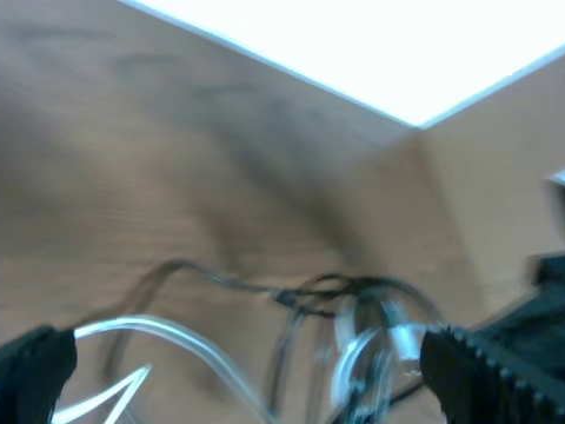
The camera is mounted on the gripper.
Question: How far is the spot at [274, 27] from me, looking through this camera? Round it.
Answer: 53cm.

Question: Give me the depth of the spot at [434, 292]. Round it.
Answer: 71cm.

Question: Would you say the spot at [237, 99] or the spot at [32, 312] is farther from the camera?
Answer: The spot at [237, 99].

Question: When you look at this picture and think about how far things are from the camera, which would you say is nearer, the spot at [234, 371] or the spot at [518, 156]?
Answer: The spot at [234, 371].

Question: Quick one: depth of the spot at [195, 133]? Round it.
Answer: 41cm.

